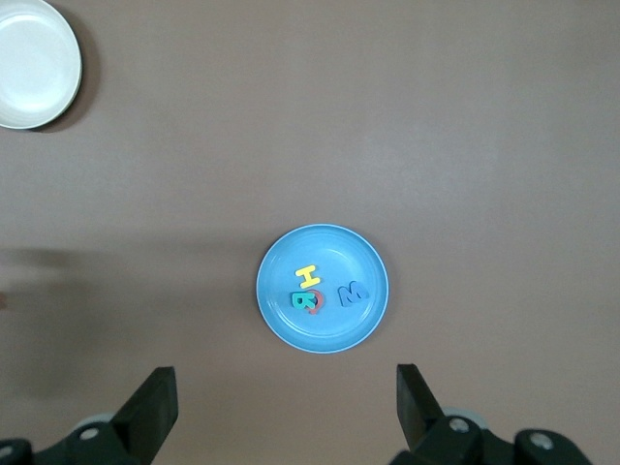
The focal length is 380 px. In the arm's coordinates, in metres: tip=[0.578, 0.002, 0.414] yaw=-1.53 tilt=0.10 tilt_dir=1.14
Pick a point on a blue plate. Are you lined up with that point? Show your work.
Blue plate: pixel (322, 281)
Where the gripper would land: (325, 253)
Offset right in the picture ~ -0.006 m
Offset up in the picture ~ -0.043 m
Picture right, in the arm's axes = (cos(yaw), sin(yaw)) = (cos(-1.53), sin(-1.53)) = (0.041, -0.999)
Picture up, in the arm's axes = (-sin(yaw), cos(yaw)) = (0.999, 0.041)
Move = offset right * picture right + offset up * picture up = -0.006 * (0.041, -0.999) + (-0.043) * (0.999, 0.041) = (-0.043, 0.004) m
Target = tip + move = (0.578, 0.002) + (-0.043, 0.004) = (0.535, 0.006) m
Distance to move = sqrt((-0.043)**2 + 0.004**2) = 0.043 m
Lined up (within 0.02 m)? 0.043 >= 0.02, so no
